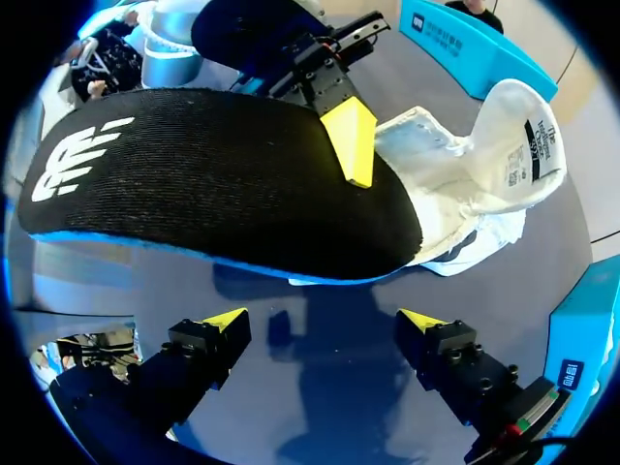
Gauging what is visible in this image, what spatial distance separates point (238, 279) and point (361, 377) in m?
0.163

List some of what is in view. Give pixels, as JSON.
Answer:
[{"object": "insole", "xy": [214, 185]}]

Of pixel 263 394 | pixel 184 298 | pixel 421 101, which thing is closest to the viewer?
pixel 263 394

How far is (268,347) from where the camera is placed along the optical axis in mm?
181

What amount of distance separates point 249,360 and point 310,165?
20.4 cm

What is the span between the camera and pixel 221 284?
20.0 cm

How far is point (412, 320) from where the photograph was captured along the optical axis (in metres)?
0.086

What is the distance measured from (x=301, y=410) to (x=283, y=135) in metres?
0.243

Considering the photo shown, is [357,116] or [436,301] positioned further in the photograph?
[436,301]

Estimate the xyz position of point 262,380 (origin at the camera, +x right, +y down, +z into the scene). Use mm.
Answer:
(-65, 152, 173)

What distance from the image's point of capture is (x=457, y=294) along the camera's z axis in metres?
0.176

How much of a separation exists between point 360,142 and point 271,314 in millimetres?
173

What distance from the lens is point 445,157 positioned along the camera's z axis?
0.113 metres

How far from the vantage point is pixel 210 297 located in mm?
198

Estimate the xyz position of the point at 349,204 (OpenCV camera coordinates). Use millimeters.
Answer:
(11, -14, 81)

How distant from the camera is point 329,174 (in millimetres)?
79

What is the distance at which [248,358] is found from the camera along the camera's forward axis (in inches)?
7.06
